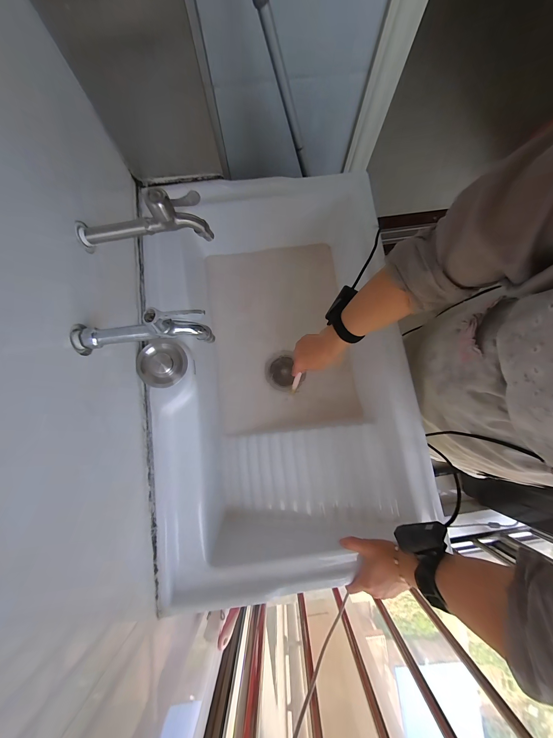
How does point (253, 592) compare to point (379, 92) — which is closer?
point (253, 592)

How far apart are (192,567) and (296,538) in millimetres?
193

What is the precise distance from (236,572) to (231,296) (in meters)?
0.608

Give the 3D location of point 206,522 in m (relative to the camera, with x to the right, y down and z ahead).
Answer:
(-0.139, 0.304, 0.501)

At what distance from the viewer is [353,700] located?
0.792 meters

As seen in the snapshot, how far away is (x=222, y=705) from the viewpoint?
66.6cm

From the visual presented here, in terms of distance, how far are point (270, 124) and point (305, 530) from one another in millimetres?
1010

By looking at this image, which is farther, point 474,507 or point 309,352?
point 474,507

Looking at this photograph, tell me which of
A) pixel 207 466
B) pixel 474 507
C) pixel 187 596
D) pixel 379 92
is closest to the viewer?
pixel 187 596

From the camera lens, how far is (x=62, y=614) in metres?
0.797

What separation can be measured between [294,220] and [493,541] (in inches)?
53.43

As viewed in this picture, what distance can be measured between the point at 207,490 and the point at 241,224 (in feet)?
2.065

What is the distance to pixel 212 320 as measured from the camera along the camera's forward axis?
658 mm

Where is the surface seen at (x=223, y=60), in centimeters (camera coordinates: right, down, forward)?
(-11.6, -67.6, 55.6)

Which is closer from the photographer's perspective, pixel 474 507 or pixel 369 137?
pixel 369 137

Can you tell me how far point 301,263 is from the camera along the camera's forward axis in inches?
28.36

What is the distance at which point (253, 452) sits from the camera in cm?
61.0

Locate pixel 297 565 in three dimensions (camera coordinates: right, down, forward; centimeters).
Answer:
(3.7, 34.8, 44.8)

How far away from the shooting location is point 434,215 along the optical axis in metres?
1.495

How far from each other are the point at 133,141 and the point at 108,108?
0.099 metres

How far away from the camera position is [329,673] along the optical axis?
87.1cm

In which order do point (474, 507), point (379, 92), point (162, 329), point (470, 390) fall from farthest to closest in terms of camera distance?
point (474, 507)
point (379, 92)
point (470, 390)
point (162, 329)

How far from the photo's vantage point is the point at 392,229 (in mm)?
1457
